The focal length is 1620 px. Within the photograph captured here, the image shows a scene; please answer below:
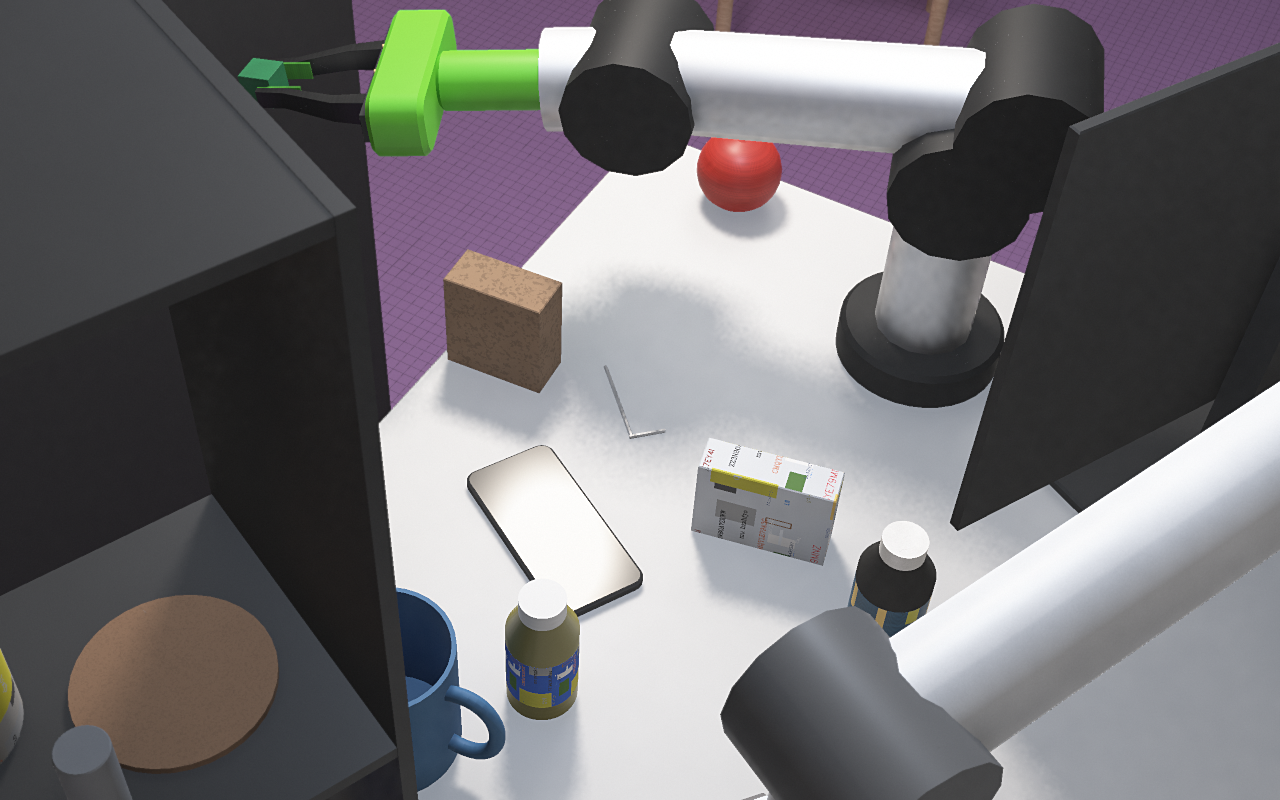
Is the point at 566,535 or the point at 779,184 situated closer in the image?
the point at 566,535

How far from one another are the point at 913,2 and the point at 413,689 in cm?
258.1

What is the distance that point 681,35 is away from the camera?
1.166 meters

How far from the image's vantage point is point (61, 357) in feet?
4.540

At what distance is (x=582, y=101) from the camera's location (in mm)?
1160

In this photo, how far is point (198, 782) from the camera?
66.9 cm

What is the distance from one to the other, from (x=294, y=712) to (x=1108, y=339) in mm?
548

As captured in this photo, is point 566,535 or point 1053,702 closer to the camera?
point 1053,702

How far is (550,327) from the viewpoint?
1210 millimetres

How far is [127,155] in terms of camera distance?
0.483 metres

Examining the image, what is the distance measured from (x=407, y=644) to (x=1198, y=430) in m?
0.622

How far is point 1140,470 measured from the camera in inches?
47.34

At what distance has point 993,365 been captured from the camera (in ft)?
4.089

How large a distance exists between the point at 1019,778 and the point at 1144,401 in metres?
0.261

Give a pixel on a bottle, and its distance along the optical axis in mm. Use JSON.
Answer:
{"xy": [895, 577], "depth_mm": 1026}

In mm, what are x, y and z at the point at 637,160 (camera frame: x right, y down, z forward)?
(-2, -176, 1188)

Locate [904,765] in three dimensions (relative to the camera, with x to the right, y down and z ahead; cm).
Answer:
(10.3, 14.2, 62.8)

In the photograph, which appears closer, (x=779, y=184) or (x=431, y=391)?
(x=431, y=391)
